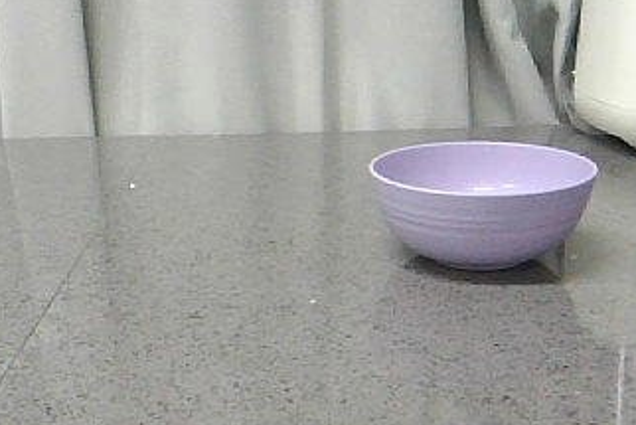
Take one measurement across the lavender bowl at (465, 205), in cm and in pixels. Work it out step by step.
Actual size ≈ 11.4 cm
Opposite edges: (382, 205), (585, 205)
Apparent size = 585 - 382 = 203 px
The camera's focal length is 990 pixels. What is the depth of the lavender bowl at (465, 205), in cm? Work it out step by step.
Distance = focal length × actual size / apparent size = 990 × 11.4 / 203 = 55.6 cm
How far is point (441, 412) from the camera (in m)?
0.430
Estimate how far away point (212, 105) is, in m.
1.009
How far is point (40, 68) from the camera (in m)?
0.988
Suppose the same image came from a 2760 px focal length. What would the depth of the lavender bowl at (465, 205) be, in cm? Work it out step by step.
Distance = focal length × actual size / apparent size = 2760 × 11.4 / 203 = 155.0 cm
